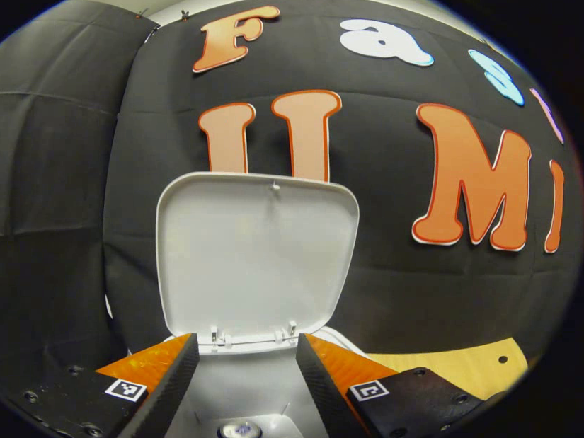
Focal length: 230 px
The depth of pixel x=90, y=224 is 45.5 cm.
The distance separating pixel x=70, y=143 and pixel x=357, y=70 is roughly 76.3 cm.
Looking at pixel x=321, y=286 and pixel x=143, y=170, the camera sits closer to pixel x=321, y=286.
